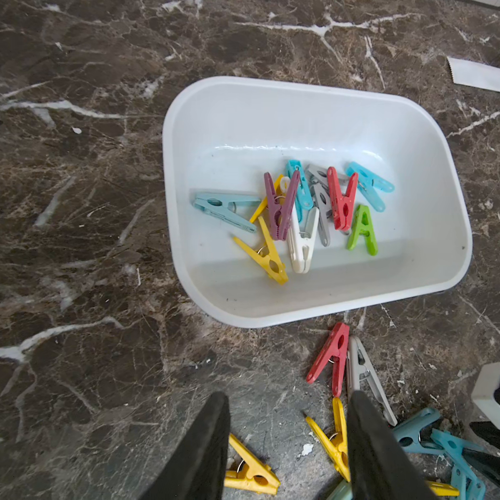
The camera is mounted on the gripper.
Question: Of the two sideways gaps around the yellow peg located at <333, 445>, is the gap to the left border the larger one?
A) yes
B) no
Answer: A

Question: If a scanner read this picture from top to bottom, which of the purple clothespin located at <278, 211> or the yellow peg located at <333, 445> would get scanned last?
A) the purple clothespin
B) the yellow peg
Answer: B

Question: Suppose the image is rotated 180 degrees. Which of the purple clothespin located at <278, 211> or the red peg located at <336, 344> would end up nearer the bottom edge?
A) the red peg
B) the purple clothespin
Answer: B

